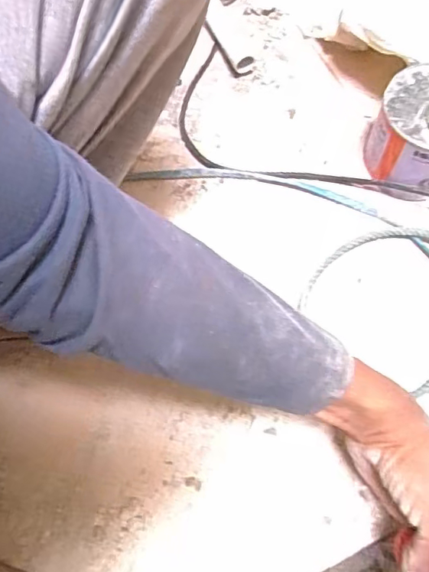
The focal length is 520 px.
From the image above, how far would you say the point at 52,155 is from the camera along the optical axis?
0.750 feet

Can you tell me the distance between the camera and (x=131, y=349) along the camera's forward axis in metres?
0.277

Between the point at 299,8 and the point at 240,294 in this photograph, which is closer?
the point at 240,294

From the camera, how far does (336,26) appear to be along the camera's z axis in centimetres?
55.9

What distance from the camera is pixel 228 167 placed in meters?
0.555

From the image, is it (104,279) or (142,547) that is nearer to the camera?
(104,279)

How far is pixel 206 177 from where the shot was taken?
21.82 inches

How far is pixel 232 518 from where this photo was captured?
442mm

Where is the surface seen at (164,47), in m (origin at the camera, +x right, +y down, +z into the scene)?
(-0.026, -0.123, 0.262)

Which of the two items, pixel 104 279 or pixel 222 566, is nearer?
pixel 104 279

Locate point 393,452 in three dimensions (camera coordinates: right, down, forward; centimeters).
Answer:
(11.5, 10.7, 34.2)

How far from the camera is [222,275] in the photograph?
0.952 feet

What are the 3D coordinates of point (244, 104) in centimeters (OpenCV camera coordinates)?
(3.4, -21.0, 58.8)

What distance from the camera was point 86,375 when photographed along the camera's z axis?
48.8cm

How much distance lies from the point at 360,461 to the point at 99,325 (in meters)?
0.222

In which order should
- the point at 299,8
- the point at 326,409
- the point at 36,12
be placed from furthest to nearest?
the point at 299,8 > the point at 326,409 > the point at 36,12

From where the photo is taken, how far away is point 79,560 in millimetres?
435

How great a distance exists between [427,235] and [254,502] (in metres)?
0.299

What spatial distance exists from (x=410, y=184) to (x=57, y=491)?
0.430m

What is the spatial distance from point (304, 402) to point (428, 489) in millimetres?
92

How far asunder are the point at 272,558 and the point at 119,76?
380 mm

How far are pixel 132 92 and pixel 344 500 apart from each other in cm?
35.8

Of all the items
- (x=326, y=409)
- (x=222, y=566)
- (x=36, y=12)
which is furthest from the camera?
(x=222, y=566)
